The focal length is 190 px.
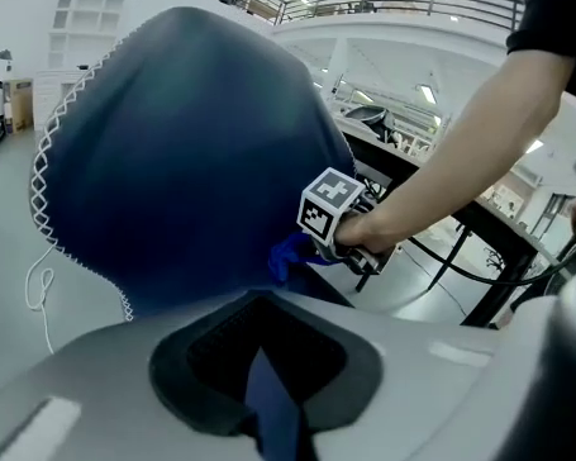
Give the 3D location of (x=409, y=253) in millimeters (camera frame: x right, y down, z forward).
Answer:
(1232, 261, 1826)

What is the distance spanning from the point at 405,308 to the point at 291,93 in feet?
4.737

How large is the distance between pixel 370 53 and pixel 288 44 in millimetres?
2322

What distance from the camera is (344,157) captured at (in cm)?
36.2

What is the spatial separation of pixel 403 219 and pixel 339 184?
9.7cm

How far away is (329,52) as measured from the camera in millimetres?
3482

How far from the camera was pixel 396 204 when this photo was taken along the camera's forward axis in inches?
9.07

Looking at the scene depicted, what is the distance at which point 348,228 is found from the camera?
0.276 meters

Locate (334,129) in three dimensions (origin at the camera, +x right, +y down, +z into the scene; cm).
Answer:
(9.5, -19.3, 33.8)

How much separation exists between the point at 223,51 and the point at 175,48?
0.060 meters

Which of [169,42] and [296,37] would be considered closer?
[169,42]

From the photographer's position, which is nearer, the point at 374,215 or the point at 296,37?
the point at 374,215

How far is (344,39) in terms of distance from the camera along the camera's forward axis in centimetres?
244.2

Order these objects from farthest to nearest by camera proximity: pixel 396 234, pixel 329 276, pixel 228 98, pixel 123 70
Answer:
pixel 329 276 → pixel 396 234 → pixel 228 98 → pixel 123 70

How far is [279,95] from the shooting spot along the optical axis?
0.232 metres

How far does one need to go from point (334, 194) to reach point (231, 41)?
238mm

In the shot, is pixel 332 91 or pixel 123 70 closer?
pixel 123 70

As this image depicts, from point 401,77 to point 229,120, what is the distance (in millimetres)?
5457

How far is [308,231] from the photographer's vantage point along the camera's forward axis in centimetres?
30.4

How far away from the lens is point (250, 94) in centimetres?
19.7

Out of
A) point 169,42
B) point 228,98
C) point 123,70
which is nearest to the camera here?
point 123,70

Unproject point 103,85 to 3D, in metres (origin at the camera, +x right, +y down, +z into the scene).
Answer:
(-0.133, -0.102, 0.076)

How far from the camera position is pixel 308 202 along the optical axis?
0.270m
